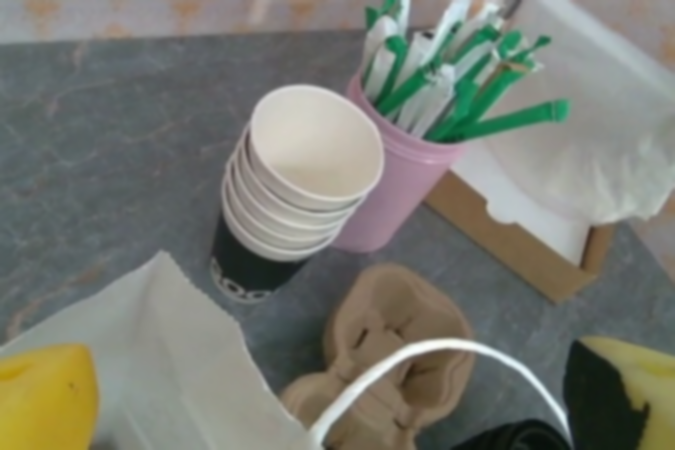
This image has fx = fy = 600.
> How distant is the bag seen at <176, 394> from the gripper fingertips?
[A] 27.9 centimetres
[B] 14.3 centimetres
B
